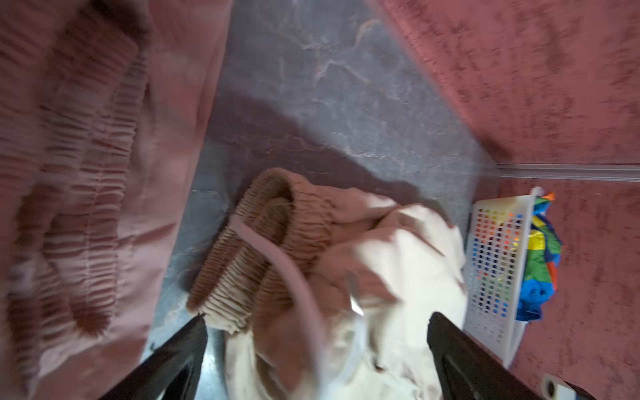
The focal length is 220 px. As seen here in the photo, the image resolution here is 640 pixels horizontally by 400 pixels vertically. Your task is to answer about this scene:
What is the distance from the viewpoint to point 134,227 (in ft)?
0.386

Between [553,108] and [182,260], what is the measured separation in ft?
1.855

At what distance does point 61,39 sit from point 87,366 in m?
0.132

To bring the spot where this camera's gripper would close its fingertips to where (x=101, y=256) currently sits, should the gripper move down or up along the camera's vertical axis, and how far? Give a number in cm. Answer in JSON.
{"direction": "up", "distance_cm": 2.5}

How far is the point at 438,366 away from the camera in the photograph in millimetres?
87

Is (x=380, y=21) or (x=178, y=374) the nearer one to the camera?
(x=178, y=374)

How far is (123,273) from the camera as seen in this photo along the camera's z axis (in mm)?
117

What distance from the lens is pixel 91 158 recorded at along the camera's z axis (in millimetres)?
104

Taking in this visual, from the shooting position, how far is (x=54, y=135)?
8.9 centimetres

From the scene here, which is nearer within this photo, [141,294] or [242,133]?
[141,294]

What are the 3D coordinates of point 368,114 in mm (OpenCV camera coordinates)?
(56, -86, 245)

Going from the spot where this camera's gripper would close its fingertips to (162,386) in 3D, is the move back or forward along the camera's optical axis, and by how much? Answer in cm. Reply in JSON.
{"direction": "back", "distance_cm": 2.5}

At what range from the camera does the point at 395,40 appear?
0.860ft

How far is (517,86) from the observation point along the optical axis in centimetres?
34.4

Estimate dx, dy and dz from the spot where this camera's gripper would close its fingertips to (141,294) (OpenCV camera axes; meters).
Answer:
(-0.094, -0.003, 0.027)

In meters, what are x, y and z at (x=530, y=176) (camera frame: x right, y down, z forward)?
(0.638, -0.060, 0.674)

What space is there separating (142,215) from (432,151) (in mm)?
374

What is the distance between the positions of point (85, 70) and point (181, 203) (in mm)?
68

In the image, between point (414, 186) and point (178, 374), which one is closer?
point (178, 374)

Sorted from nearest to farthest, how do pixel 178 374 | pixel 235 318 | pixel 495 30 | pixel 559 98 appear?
1. pixel 178 374
2. pixel 235 318
3. pixel 495 30
4. pixel 559 98

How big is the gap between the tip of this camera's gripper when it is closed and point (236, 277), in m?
0.069

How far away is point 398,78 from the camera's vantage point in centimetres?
27.5

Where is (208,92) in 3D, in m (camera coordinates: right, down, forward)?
(-0.068, -0.061, 0.139)

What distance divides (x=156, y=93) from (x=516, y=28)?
1.183 feet

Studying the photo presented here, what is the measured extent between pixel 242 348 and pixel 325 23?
0.247 meters

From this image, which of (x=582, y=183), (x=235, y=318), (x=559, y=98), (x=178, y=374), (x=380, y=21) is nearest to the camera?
(x=178, y=374)

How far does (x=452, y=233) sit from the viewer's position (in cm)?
35.1
